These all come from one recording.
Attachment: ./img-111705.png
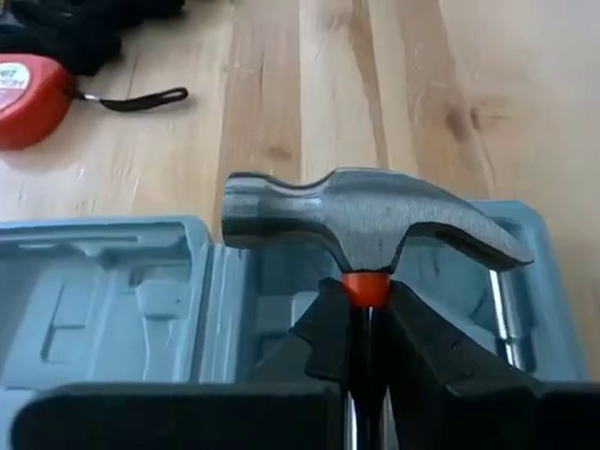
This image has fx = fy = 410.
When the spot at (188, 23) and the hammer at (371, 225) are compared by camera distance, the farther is the spot at (188, 23).
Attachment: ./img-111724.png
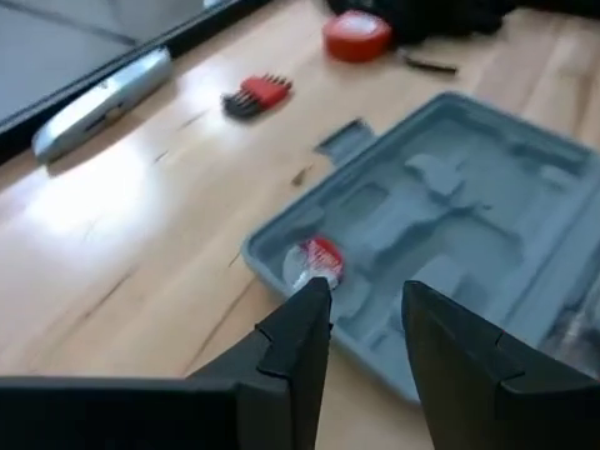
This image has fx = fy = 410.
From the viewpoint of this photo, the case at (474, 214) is twenty-three centimetres away.
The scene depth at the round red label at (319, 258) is twenty-two centimetres.
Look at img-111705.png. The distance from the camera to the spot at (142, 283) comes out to nineteen centimetres.
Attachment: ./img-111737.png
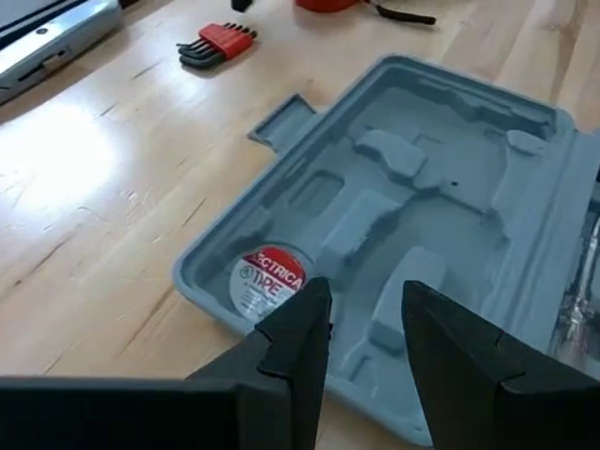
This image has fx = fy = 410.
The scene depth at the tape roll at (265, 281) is nineteen centimetres.
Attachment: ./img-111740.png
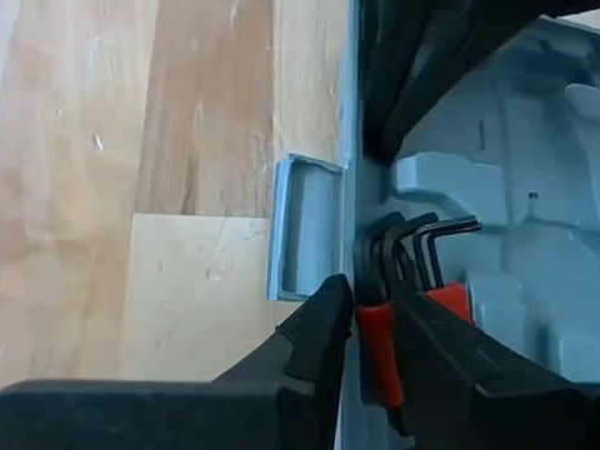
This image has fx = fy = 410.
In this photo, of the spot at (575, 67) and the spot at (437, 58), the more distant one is the spot at (575, 67).
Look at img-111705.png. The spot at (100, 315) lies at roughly nineteen centimetres from the camera.
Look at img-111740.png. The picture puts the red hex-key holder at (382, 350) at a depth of ten centimetres.
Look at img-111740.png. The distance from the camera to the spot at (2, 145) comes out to twelve centimetres.
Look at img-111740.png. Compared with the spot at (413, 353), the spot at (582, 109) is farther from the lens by seven centimetres.
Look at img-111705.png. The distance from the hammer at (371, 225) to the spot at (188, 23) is twenty-three centimetres.
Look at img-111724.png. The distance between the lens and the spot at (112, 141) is thirty-two centimetres.
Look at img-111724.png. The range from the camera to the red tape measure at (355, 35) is thirty-eight centimetres.
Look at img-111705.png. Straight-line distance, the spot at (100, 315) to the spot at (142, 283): two centimetres.
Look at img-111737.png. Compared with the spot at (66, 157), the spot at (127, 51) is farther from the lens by seven centimetres.
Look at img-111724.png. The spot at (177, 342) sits twenty-one centimetres from the camera.
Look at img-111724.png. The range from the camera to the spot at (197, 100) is thirty-six centimetres.
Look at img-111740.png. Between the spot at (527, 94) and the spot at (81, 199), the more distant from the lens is the spot at (527, 94).
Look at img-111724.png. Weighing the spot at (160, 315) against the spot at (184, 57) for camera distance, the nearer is the spot at (160, 315).
